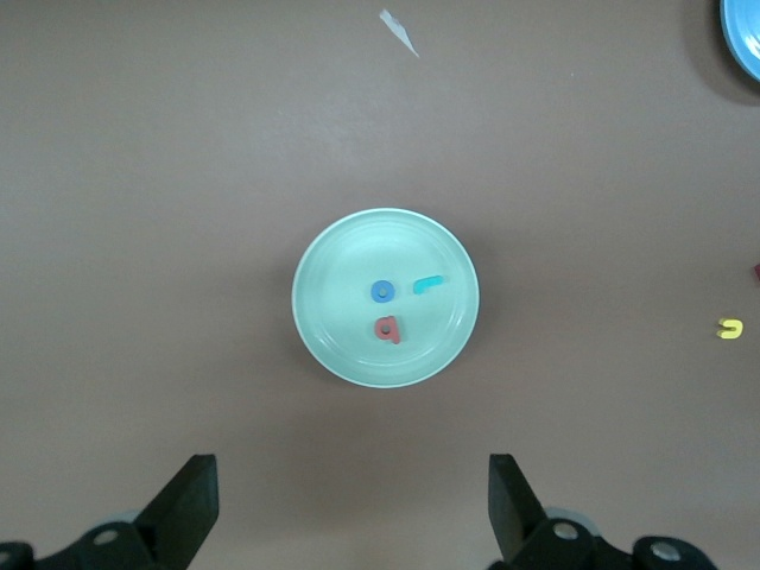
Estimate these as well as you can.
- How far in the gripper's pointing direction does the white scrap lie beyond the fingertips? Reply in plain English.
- Close to 31.4 cm.
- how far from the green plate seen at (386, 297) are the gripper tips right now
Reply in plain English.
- My estimate: 34.5 cm.
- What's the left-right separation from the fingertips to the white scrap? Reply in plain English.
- 2.1 cm right, roughly.
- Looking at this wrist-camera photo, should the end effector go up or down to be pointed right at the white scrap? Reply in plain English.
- Move the hand up.
